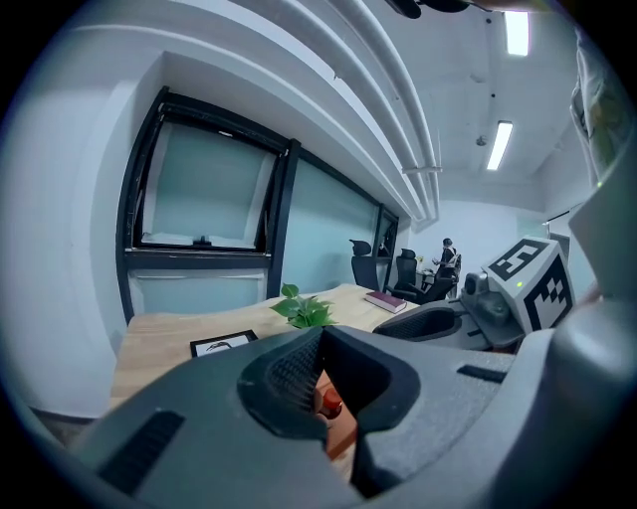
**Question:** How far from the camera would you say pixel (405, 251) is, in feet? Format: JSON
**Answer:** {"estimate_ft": 8.3}

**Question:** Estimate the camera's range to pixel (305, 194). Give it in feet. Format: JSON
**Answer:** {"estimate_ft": 4.1}

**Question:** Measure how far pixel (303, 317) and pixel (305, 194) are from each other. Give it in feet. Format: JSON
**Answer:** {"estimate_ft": 3.6}

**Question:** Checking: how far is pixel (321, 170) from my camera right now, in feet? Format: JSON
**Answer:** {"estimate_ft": 4.3}

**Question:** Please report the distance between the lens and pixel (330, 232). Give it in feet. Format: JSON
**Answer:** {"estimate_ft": 5.1}

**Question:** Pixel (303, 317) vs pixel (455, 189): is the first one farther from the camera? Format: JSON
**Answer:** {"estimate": false}

